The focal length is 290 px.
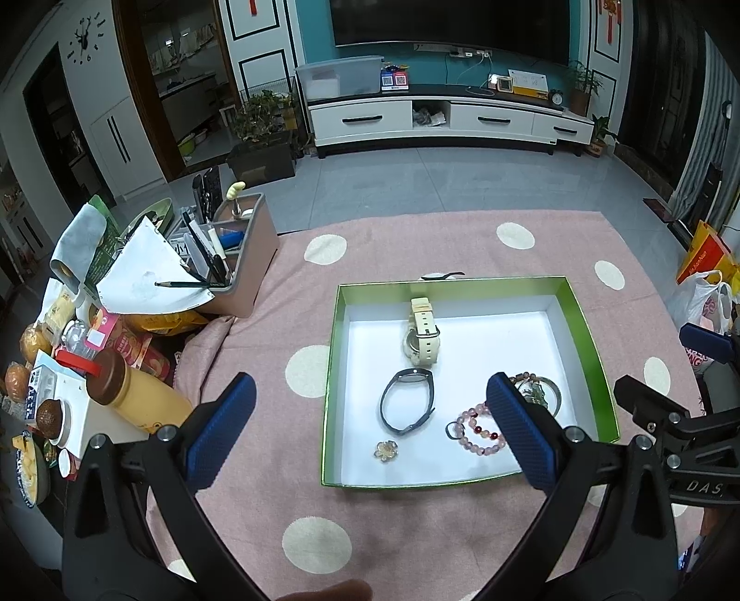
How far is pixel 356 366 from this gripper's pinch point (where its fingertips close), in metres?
0.20

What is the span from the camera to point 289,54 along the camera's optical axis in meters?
1.29

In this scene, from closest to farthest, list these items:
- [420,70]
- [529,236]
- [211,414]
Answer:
1. [211,414]
2. [529,236]
3. [420,70]

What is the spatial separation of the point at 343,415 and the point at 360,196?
1.23 metres

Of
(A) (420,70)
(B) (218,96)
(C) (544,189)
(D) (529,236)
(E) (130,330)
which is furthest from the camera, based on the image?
(B) (218,96)

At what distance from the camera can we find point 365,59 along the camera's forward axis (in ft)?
3.84

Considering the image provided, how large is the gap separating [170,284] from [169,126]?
2586 millimetres

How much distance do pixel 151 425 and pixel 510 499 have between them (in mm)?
397

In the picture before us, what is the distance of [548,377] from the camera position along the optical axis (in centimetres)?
28.4

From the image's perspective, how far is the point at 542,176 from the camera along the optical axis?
1425mm

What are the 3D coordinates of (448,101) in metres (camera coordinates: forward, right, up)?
(1.382, 0.476, 1.156)

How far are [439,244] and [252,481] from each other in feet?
1.38

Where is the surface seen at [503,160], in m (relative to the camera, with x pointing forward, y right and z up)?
(1.542, 0.859, 0.853)

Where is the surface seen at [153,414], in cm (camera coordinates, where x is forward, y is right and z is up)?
(22.7, -24.2, -13.6)

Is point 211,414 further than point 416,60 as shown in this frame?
No

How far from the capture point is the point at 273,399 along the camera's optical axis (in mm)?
305

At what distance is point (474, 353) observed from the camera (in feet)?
1.04

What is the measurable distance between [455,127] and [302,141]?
993 mm

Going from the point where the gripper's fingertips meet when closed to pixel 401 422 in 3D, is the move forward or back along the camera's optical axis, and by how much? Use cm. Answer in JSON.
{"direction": "forward", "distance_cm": 14.7}

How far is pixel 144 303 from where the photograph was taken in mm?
267

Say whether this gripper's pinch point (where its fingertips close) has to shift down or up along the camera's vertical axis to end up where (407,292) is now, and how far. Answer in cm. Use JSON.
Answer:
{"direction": "up", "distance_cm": 3.6}

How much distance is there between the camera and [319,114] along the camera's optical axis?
1.41m

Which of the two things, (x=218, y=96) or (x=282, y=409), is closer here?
(x=282, y=409)

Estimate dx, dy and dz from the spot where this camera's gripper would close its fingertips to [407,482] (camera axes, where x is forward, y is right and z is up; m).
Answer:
(0.105, 0.037, -0.154)

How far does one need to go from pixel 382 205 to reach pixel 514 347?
1.09 m

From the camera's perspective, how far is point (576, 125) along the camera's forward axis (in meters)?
1.38

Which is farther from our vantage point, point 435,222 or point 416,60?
point 416,60
